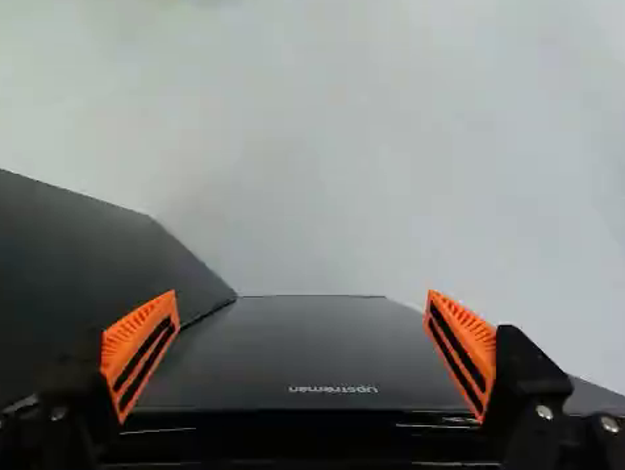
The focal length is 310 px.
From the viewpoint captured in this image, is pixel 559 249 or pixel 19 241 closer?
pixel 19 241

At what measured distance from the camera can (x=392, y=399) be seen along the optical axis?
230 millimetres

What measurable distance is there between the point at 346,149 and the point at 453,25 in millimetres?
584

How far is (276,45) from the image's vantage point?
107.0 centimetres

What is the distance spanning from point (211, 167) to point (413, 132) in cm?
68.7

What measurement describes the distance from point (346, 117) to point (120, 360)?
105.2 centimetres

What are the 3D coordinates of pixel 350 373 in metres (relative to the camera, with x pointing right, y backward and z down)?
(0.033, -0.276, 0.121)

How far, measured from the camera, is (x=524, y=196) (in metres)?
1.051

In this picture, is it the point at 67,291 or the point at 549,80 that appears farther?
the point at 549,80

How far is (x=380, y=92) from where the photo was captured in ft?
3.504

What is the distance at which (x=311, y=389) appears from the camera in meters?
0.247

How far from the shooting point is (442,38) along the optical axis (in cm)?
109.0

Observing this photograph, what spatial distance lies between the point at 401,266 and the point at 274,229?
0.424m

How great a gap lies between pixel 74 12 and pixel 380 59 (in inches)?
43.65

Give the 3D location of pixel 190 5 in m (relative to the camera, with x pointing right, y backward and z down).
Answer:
(-0.432, -1.072, -0.810)

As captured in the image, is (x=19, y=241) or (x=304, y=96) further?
(x=304, y=96)

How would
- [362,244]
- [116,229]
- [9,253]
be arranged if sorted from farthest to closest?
1. [362,244]
2. [116,229]
3. [9,253]

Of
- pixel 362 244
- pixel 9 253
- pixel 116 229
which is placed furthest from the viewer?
pixel 362 244

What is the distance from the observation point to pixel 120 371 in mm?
122

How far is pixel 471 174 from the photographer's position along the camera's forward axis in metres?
1.053

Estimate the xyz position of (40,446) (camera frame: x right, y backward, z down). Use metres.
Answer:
(-0.087, -0.095, 0.068)

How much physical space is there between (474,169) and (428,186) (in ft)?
0.542

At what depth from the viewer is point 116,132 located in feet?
3.381
